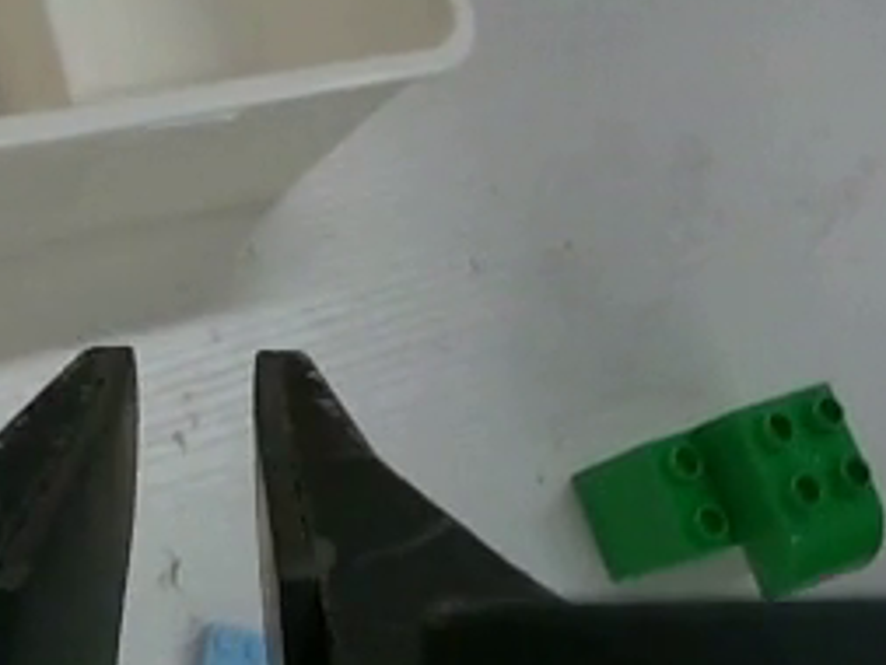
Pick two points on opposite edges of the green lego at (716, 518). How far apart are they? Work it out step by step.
True size ≈ 7.2 cm
Edge pixels: (605, 560), (867, 463)
Size in the image = √((867 − 605)² + (560 − 463)²) = 279 px
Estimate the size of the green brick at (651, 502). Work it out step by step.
True size ≈ 3.0 cm
Edge pixels: (632, 454), (676, 564)
Size in the image = √((676 − 632)² + (564 − 454)²) = 118 px
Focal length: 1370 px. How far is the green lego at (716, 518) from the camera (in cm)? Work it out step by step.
Distance from the camera = focal length × true size ÷ size in the image = 1370 × 7.2 ÷ 279 = 35.4 cm
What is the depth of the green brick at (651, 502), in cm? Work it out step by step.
Distance from the camera = focal length × true size ÷ size in the image = 1370 × 3.0 ÷ 118 = 34.8 cm
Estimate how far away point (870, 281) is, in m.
0.442
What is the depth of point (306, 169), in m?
0.367
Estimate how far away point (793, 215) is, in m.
0.443
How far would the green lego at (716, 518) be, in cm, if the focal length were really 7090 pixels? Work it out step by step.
Distance from the camera = focal length × true size ÷ size in the image = 7090 × 7.2 ÷ 279 = 183.0 cm
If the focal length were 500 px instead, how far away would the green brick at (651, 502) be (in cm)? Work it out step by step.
Distance from the camera = focal length × true size ÷ size in the image = 500 × 3.0 ÷ 118 = 12.7 cm
